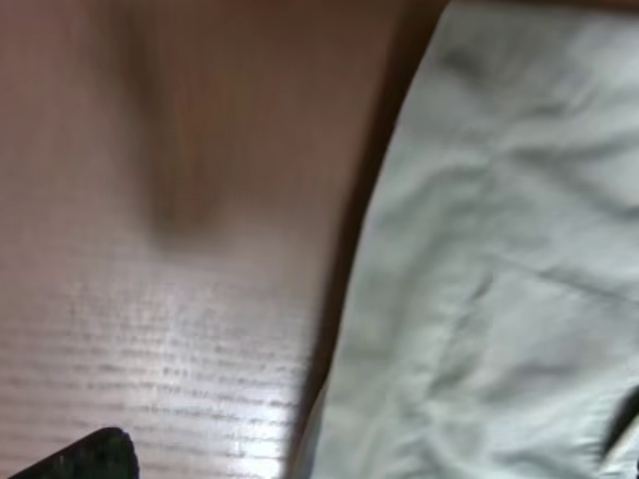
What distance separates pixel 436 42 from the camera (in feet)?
0.540

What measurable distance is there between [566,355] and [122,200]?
0.162 m

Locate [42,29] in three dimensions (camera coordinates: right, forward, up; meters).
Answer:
(-0.072, 0.155, 0.055)

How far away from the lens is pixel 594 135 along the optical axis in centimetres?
17.5

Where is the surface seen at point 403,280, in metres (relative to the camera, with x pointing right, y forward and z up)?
(0.029, 0.180, -0.014)

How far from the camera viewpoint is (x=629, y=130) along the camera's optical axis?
0.578ft

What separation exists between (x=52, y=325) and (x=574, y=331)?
17.7 centimetres

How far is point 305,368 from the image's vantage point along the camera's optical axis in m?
0.184

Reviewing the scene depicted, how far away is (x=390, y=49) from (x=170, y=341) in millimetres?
114

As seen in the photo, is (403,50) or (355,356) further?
(355,356)

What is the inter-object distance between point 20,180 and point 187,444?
97mm

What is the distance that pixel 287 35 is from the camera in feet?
0.527

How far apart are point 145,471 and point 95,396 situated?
1.24 inches

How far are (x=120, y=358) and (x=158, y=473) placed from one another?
0.044 meters

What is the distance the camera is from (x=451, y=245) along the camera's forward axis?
0.588 feet

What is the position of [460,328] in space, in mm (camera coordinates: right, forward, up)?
(50, 186, -32)

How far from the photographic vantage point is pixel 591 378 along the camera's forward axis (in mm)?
197

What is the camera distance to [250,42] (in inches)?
6.30

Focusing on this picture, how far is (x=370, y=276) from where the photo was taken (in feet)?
0.586

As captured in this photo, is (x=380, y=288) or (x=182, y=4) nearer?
(x=182, y=4)
